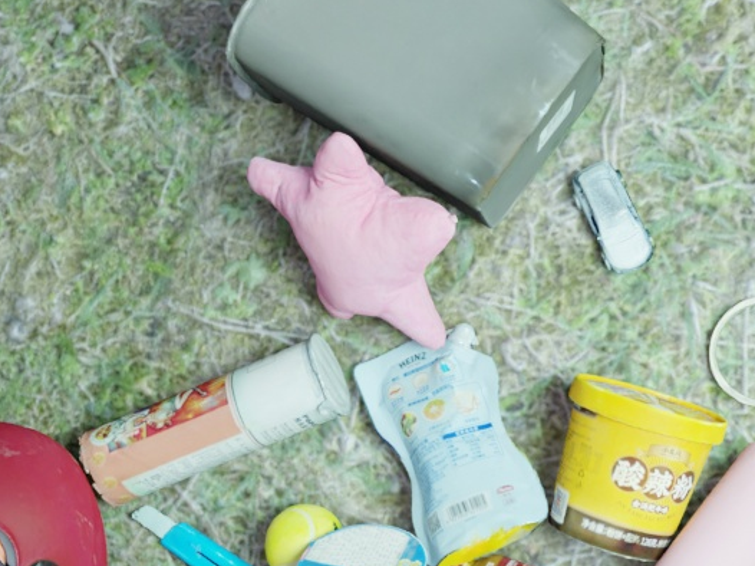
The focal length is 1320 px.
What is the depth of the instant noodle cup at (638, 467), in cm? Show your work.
Edges: (654, 390), (601, 548)
Physical size across the view ≈ 12.5 cm
Apparent size = sqrt((654 - 601)^2 + (548 - 390)^2) = 167 px
Depth = focal length * physical size / apparent size = 1320 * 12.5 / 167 = 98.8 cm
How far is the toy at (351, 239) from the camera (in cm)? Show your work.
Edges: (246, 175), (442, 322)
Physical size across the view ≈ 18.7 cm
Apparent size = sqrt((442 - 246)^2 + (322 - 175)^2) = 245 px
Depth = focal length * physical size / apparent size = 1320 * 18.7 / 245 = 100.8 cm
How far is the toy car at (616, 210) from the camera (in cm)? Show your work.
Edges: (587, 167), (636, 269)
Physical size across the view ≈ 8.9 cm
Apparent size = sqrt((636 - 587)^2 + (269 - 167)^2) = 113 px
Depth = focal length * physical size / apparent size = 1320 * 8.9 / 113 = 104.0 cm
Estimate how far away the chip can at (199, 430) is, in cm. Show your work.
Edges: (89, 477), (343, 369)
Physical size across the view ≈ 22.5 cm
Apparent size = sqrt((343 - 89)^2 + (477 - 369)^2) = 276 px
Depth = focal length * physical size / apparent size = 1320 * 22.5 / 276 = 107.6 cm
